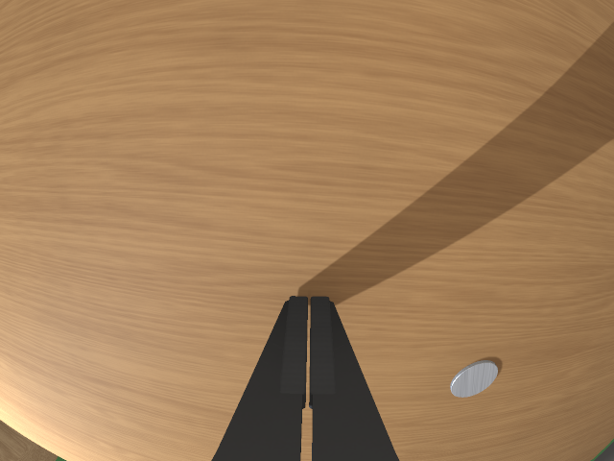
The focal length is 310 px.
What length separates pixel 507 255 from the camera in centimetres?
10.0

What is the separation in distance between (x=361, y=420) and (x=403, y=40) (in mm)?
101

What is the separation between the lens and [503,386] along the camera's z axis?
0.13m

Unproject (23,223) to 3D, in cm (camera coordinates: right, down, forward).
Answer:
(-13.5, -0.3, 10.2)

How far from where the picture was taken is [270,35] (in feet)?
0.25

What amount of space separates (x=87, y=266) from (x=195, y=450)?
14.4 centimetres

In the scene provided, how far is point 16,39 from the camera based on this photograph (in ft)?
0.23

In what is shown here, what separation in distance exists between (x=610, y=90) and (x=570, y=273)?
8.2cm

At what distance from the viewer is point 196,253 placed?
103 mm

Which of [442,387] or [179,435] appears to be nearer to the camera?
[442,387]

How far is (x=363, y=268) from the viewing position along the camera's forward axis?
103 mm

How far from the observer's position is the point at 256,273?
0.344ft

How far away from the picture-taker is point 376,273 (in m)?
0.10

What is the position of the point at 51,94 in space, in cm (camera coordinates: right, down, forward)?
(-9.9, -5.2, 8.1)

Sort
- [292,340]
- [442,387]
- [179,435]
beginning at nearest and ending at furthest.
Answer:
[292,340], [442,387], [179,435]

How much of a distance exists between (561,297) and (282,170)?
137 mm

